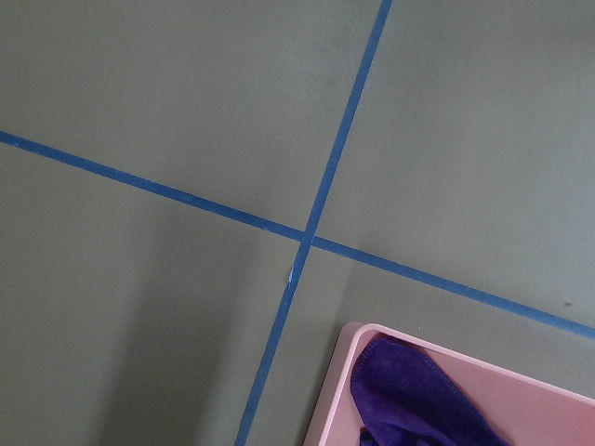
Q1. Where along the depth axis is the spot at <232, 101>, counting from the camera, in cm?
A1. 42.1 cm

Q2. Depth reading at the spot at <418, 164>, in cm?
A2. 42.5 cm

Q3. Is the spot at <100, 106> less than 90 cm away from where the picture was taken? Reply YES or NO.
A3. YES

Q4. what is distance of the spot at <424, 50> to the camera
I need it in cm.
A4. 43.8 cm

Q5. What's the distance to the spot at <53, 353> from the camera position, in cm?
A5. 38.8 cm

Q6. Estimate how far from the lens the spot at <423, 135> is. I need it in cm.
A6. 42.8 cm

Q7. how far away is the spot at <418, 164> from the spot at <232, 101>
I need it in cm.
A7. 19.3 cm

